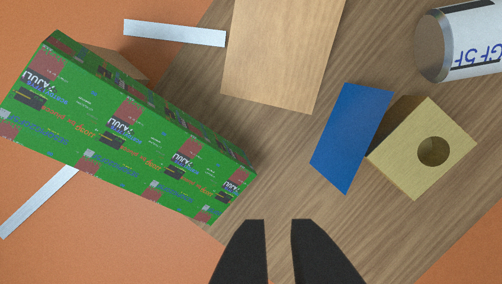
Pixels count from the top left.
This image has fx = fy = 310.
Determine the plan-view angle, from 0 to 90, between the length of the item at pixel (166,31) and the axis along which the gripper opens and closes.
roughly 8 degrees
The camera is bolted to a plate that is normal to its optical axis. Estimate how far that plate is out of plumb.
roughly 79 degrees
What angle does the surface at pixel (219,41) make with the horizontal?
roughly 0 degrees
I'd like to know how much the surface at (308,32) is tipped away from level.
roughly 13 degrees
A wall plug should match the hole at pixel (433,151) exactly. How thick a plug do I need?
roughly 2.8 cm
